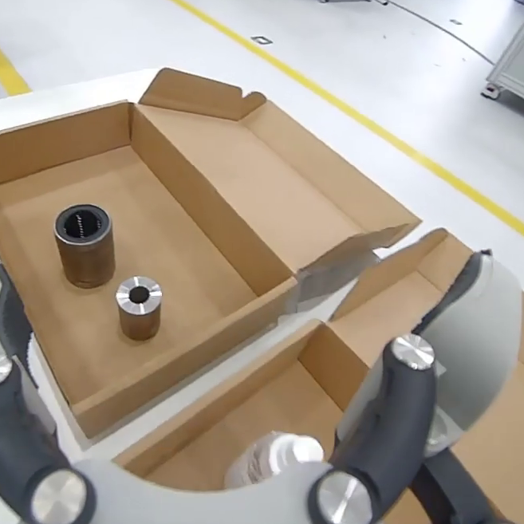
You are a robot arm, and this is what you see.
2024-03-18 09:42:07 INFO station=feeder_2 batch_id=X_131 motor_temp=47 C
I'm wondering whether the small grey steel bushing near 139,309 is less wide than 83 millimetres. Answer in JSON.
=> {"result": true}
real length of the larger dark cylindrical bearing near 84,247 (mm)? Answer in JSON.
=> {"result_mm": 81}
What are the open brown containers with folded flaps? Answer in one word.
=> Boxes
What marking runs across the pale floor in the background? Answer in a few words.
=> A straight yellow line
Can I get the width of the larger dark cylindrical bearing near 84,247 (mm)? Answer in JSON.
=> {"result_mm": 47}
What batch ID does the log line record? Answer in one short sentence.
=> The batch ID is X_131.
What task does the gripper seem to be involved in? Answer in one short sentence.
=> It seems to be picking or sorting parts in open boxes.
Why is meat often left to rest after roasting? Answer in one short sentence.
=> Resting helps the meat hold on to its juices when it is cut.
